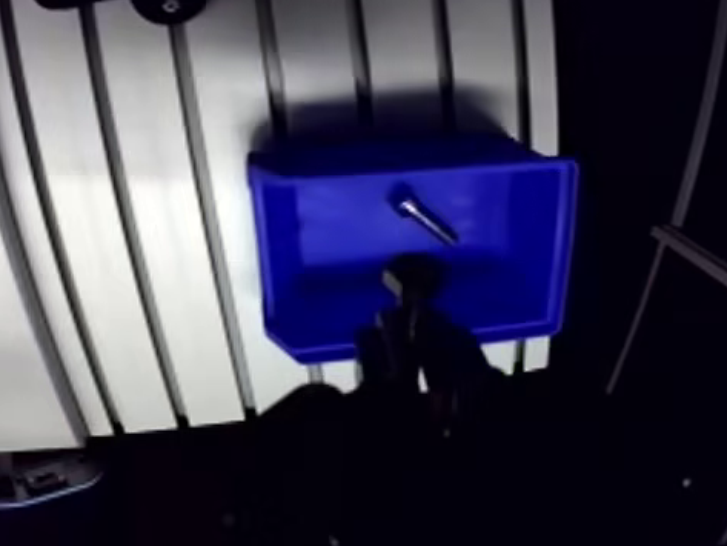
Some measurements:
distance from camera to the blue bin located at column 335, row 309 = 34.5 centimetres.
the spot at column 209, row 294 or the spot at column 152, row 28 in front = The spot at column 152, row 28.
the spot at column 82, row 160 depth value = 31.5 centimetres.
